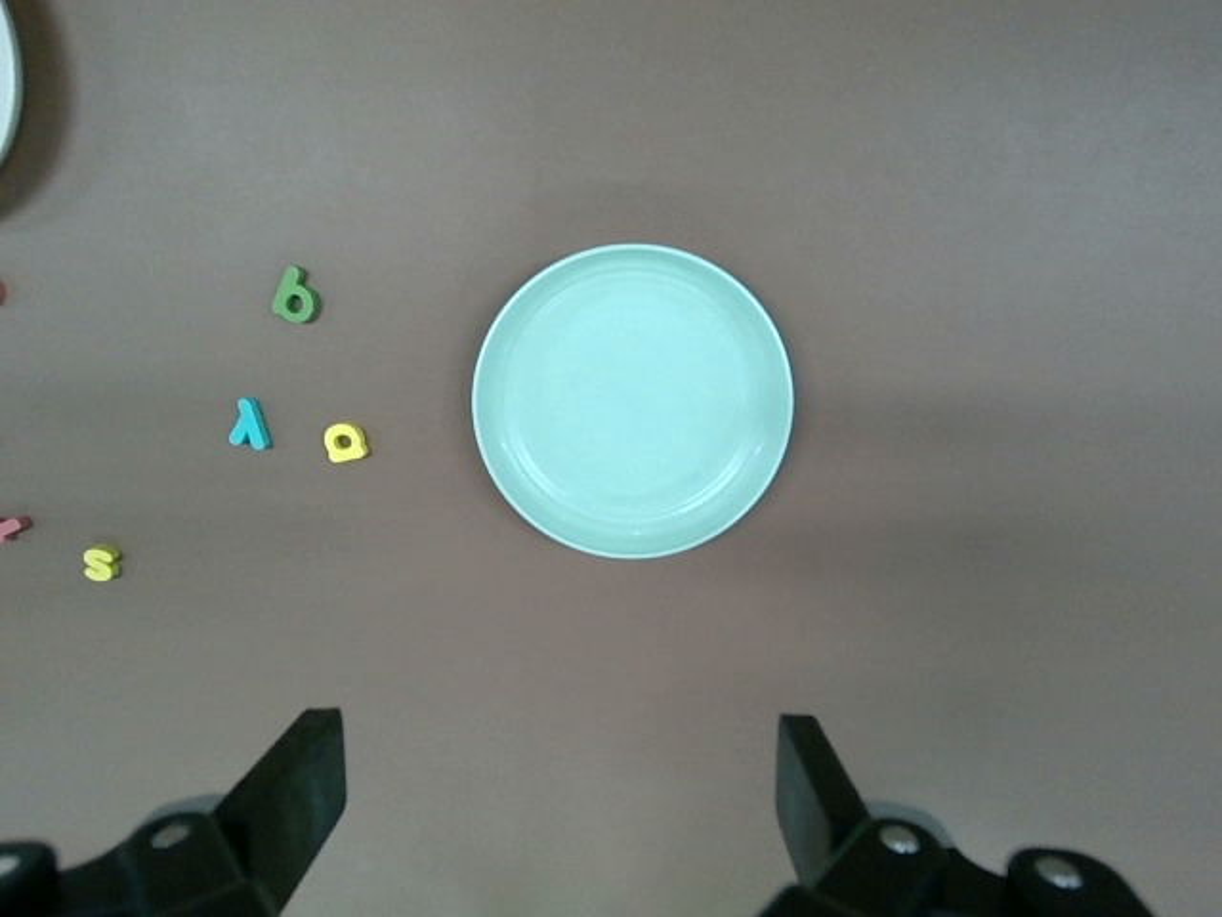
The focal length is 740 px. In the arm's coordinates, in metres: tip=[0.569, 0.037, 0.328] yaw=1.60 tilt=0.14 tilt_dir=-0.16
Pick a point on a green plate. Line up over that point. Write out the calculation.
Green plate: pixel (632, 402)
Going straight down, the gripper lands at: (606, 428)
Gap right in the image ≈ 0.018 m
Gap up in the image ≈ 0.017 m
Image right, in the arm's axes = (cos(yaw), sin(yaw)) = (cos(1.60), sin(1.60)) = (-0.029, 1.000)
Image up, in the arm's axes = (-sin(yaw), cos(yaw)) = (-1.000, -0.029)
Move = gap right × image right + gap up × image up = 0.018 × (-0.029, 1.000) + 0.017 × (-1.000, -0.029) = (-0.018, 0.018) m
Target = tip + move = (0.569, 0.037) + (-0.018, 0.018) = (0.551, 0.055) m
Length of the move = √((-0.018)² + 0.018²) = 0.025 m
Lined up before the move (within 0.02 m)? 0.025 ≥ 0.02, so no
